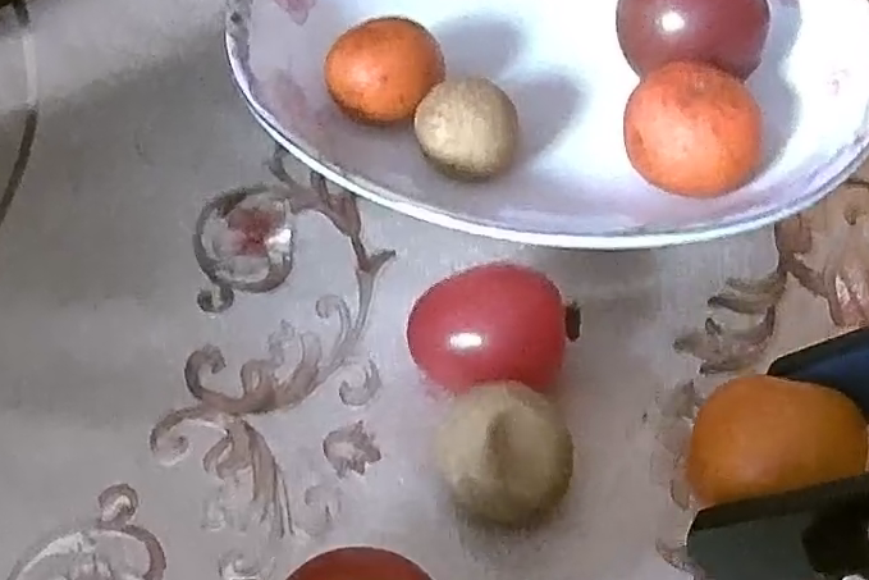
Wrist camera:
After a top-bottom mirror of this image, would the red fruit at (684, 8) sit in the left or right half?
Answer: right
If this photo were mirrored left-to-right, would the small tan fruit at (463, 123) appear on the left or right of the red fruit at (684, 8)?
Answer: right
